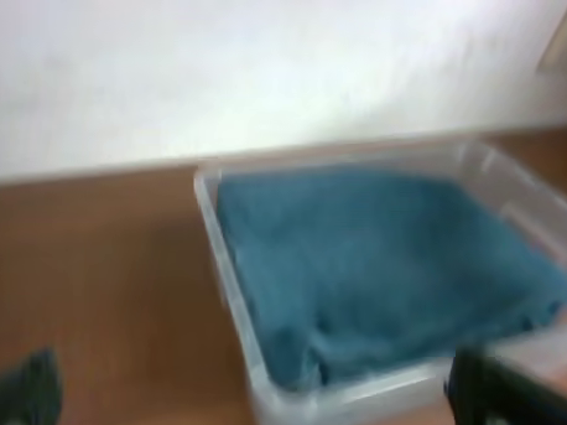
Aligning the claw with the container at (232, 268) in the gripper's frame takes 2.2 centimeters left and 10.6 centimeters down.
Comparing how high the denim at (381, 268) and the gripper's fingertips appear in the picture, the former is higher.
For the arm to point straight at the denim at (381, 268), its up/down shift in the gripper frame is 12.2 centimeters down.
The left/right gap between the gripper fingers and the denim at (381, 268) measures 11.0 centimeters right.
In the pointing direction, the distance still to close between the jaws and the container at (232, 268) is 21.1 centimeters.
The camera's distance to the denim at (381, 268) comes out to 36.0 centimeters.
